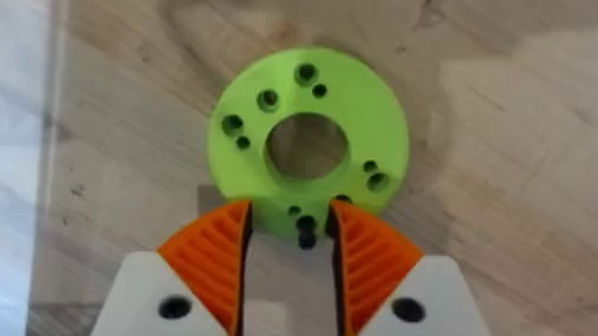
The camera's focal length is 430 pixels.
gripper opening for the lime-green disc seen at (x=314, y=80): 9 cm
